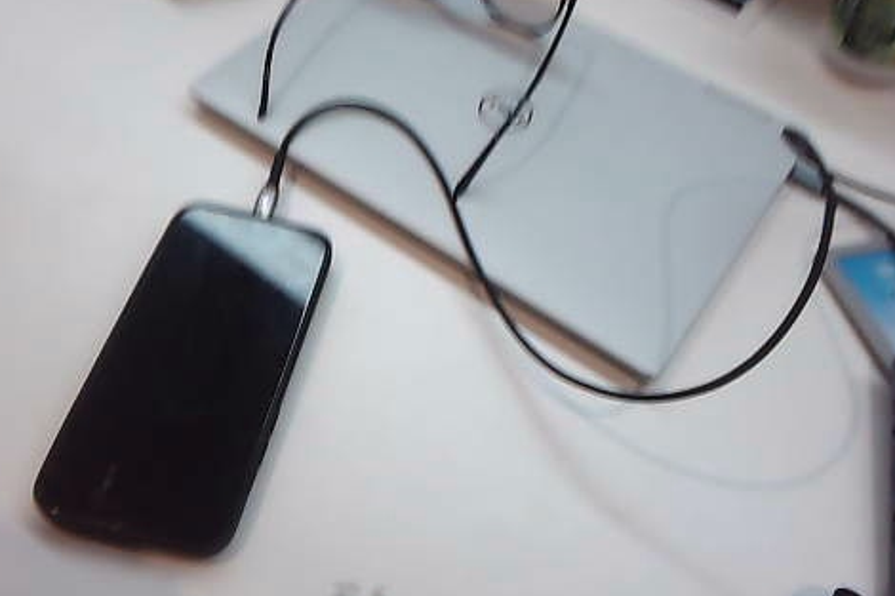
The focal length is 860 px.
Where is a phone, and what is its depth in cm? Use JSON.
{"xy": [157, 450], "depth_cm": 35.5}
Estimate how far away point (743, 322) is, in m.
0.438
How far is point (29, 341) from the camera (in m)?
0.393
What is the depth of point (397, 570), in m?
0.347
